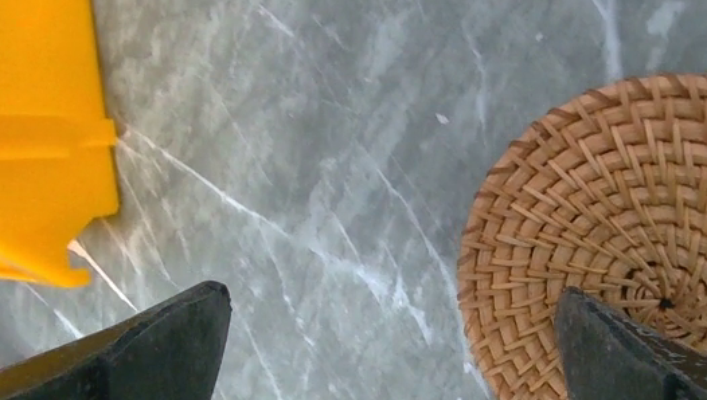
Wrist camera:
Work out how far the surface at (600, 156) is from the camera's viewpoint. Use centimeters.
13.8 centimeters
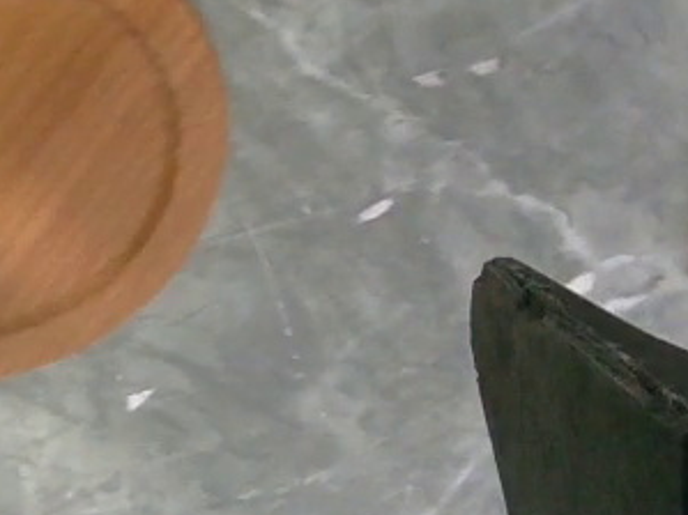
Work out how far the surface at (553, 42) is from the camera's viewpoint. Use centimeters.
22.6 centimeters
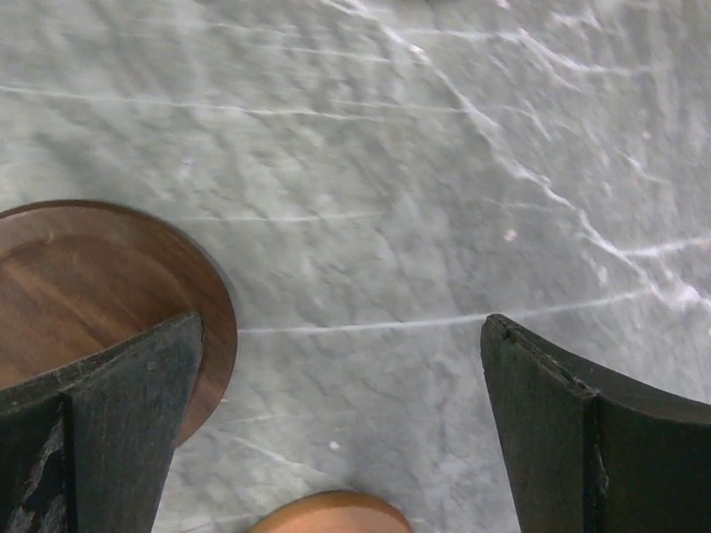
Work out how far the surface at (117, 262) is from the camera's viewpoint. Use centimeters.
14.4 centimeters
